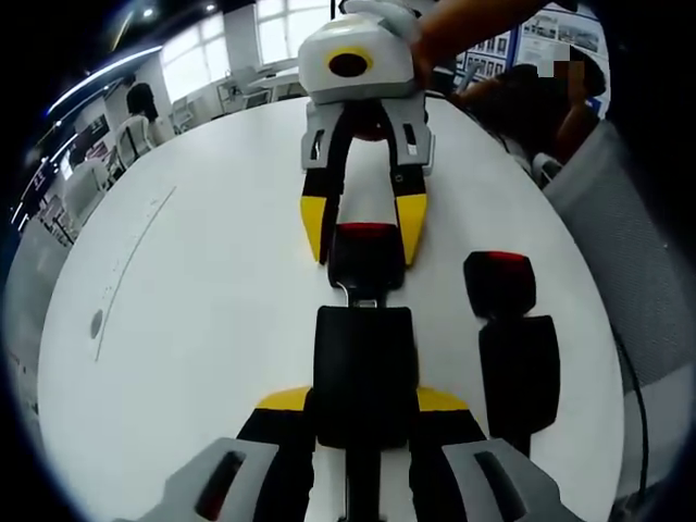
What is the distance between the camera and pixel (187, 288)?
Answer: That's 16.3cm.
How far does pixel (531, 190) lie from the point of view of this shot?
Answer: I'd say 23.5cm.
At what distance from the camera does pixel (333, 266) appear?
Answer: Close to 14.7cm.
